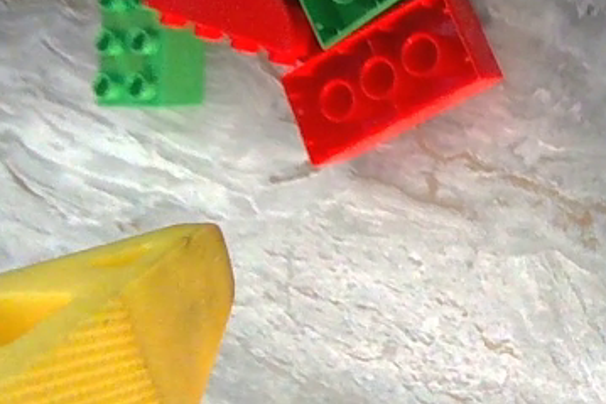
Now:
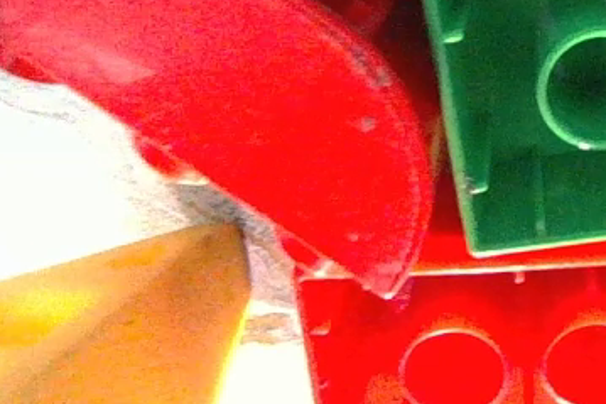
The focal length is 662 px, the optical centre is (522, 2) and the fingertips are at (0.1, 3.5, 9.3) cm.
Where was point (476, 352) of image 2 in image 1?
[341, 88]
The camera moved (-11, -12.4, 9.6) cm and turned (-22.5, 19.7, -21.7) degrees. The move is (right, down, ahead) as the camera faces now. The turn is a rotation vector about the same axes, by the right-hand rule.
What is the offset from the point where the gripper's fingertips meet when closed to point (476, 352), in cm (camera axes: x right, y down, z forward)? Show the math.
In image 1: (341, 88)
Lens distortion: small
Corrected for the turn = (341, 88) rotated by (22.5, -19.7, 21.7) degrees = (74, -326)
Shift in y = -326 - 352 = -678 px
Pixels from centre = -326 - 2 = -328 px
Depth = (focal length * move down - pixels from centre * move ahead) / shift = (662 * (-12.4) - (-328) * 9.6) / (-678) = (-8208.8 - (-3148.8)) / (-678) = -5060 / (-678) = 7.5 cm
Right of the camera = (x - centre x) * depth / focal length = (476 - 522) * 7.5 / 662 = -0.5 cm
Down from the camera = (y - centre y) * depth / focal length = (352 - 2) * 7.5 / 662 = 4.0 cm
Offset = (right, down, depth) - fingertips = (-0.5, 4.0, 7.5) - (0.1, 3.5, 9.3) = (-0.6, 0.5, -1.8) cm
Between the fingers? yes
